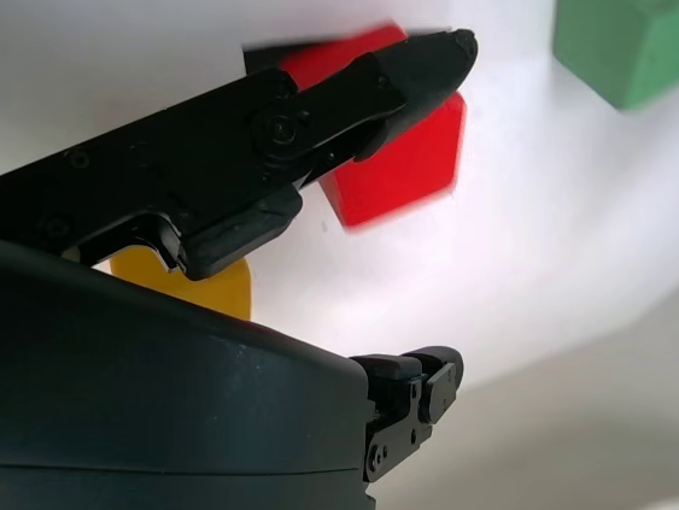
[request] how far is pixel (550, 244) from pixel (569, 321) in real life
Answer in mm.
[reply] approx 325 millimetres
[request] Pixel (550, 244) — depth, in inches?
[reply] Depth: 16.1 inches.
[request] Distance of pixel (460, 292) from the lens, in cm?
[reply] Pixel (460, 292) sits about 41.4 centimetres away.
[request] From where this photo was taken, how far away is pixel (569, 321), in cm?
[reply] The depth is 68.0 centimetres.
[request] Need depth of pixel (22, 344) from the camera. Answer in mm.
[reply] It's roughly 49 millimetres from the lens.
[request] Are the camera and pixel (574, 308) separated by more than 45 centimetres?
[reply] yes
